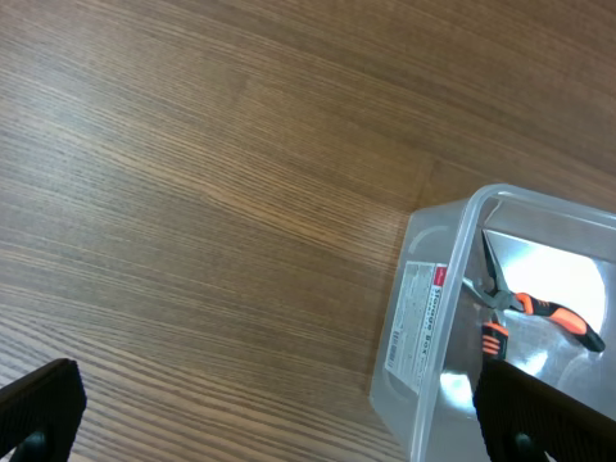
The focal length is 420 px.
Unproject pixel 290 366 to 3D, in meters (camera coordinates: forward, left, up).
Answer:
(0.319, 0.014, -0.104)

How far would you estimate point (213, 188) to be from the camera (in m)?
0.306

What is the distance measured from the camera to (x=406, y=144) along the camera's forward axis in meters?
0.342

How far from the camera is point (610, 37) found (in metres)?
0.387

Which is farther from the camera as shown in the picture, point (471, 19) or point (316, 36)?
point (471, 19)

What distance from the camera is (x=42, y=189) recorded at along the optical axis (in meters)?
0.279

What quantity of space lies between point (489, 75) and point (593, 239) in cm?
17.1

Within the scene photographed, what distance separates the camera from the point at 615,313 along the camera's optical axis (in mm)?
387

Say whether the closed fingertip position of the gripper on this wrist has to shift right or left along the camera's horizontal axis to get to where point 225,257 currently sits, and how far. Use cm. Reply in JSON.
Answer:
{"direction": "left", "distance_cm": 5.5}

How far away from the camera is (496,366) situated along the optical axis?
0.299 feet

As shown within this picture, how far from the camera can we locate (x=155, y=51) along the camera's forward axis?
29.7 cm

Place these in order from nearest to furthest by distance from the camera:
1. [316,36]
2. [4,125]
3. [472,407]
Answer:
[4,125] → [316,36] → [472,407]

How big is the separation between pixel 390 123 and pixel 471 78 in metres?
0.083

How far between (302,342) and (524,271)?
199 millimetres

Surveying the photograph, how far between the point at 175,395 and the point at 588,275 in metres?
0.363

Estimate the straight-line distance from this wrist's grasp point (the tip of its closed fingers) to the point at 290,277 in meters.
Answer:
0.225

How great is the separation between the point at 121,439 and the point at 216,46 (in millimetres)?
297

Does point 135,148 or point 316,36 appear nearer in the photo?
point 135,148

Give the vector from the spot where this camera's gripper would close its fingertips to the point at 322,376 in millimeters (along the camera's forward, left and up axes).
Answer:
(231, -18, -80)

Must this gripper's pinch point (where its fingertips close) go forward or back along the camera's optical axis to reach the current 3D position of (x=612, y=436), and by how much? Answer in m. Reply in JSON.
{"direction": "back", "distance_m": 0.032}

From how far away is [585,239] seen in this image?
1.237 ft

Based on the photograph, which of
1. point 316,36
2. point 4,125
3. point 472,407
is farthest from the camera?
point 472,407

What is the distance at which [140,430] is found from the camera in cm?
29.4

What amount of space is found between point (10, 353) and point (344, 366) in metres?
0.242

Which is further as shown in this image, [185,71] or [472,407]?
[472,407]

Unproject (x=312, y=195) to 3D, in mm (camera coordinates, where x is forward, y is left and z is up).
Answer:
(323, -3, 27)

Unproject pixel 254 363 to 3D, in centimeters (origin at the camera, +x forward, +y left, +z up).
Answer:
(31.3, 4.1, -10.1)
